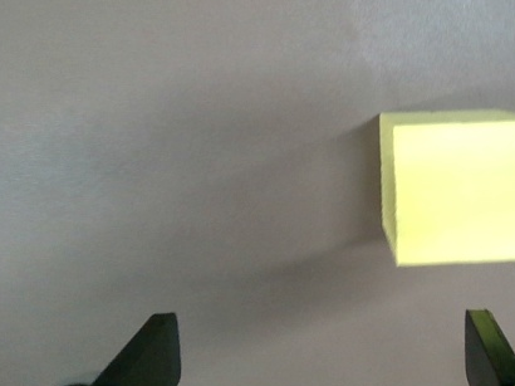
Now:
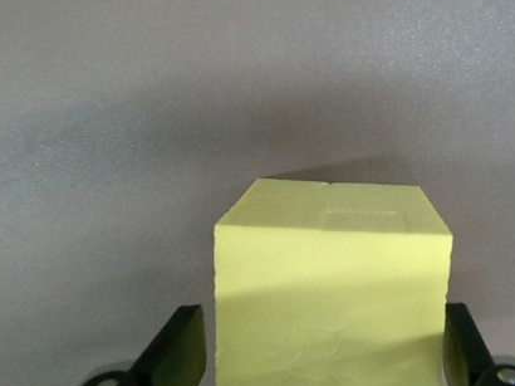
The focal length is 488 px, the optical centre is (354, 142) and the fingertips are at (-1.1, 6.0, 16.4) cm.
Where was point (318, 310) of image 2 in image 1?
[460, 178]
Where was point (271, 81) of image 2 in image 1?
[382, 44]
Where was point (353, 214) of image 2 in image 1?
[468, 120]
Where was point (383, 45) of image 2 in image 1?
[463, 10]
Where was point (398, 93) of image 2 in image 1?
[475, 45]
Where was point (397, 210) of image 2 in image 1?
[498, 114]
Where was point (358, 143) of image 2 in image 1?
[449, 83]
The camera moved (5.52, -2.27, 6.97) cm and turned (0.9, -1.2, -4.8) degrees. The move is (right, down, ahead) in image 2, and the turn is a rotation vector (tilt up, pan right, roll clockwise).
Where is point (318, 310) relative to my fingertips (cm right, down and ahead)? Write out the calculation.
Same point in image 1: (460, 178)
Lens distortion: small
With the camera's turn undone = (460, 178) rotated by (-0.9, 1.2, 4.8) degrees = (467, 195)
Parallax in x = 467 - 318 = 149 px
Pixels from centre = 467 - 354 = 113 px
Depth = (focal length × move right - pixels from centre × move ahead) / parallax = (488 × 5.52 - 113 × 6.97) / 149 = (2693.76 - 787.61) / 149 = 1906.15 / 149 = 12.8 cm
Right of the camera = (x - centre x) × depth / focal length = (318 - 354) × 12.8 / 488 = -0.9 cm
Down from the camera = (y - centre y) × depth / focal length = (310 - 142) × 12.8 / 488 = 4.4 cm
From the fingertips = (right, down, depth) - fingertips = (-0.9, 4.4, 12.8) - (-1.1, 6.0, 16.4) = (0.2, -1.6, -3.6) cm
Between the fingers? no
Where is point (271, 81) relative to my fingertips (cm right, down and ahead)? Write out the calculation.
Same point in image 1: (382, 44)
Lens distortion: small
With the camera's turn undone = (382, 44) rotated by (-0.9, 1.2, 4.8) degrees = (400, 55)
Parallax in x = 400 - 271 = 129 px
Pixels from centre = 400 - 354 = 46 px
Depth = (focal length × move right - pixels from centre × move ahead) / parallax = (488 × 5.52 - 46 × 6.97) / 129 = (2693.76 - 320.62) / 129 = 2373.14 / 129 = 18.4 cm
Right of the camera = (x - centre x) × depth / focal length = (271 - 354) × 18.4 / 488 = -3.1 cm
Down from the camera = (y - centre y) × depth / focal length = (81 - 142) × 18.4 / 488 = -2.3 cm
From the fingertips = (right, down, depth) - fingertips = (-3.1, -2.3, 18.4) - (-1.1, 6.0, 16.4) = (-2.0, -8.3, 2.0) cm
Between the fingers? no
